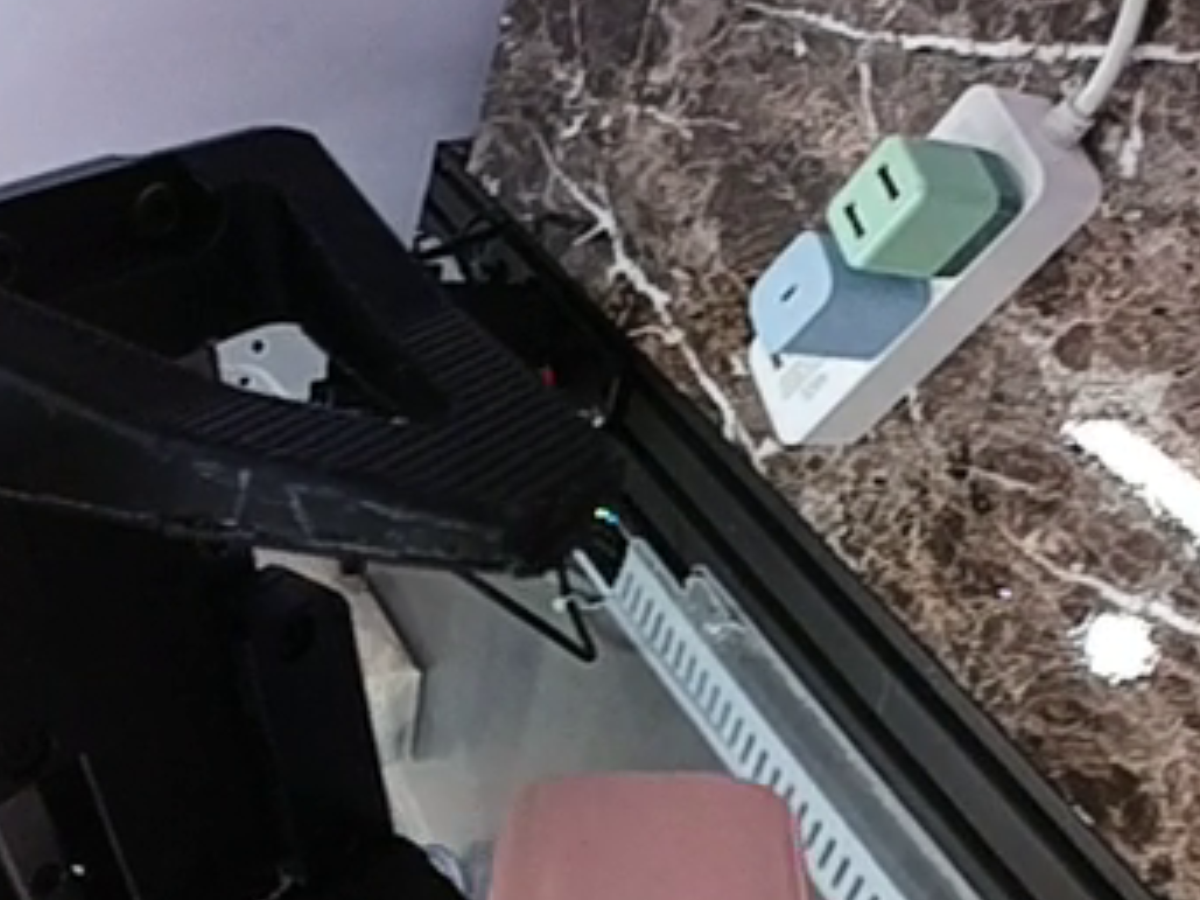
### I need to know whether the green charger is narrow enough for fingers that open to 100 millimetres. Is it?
Yes

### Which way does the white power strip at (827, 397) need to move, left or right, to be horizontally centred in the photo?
left

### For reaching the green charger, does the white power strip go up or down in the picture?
up

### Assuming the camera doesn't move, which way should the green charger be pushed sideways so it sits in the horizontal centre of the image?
left

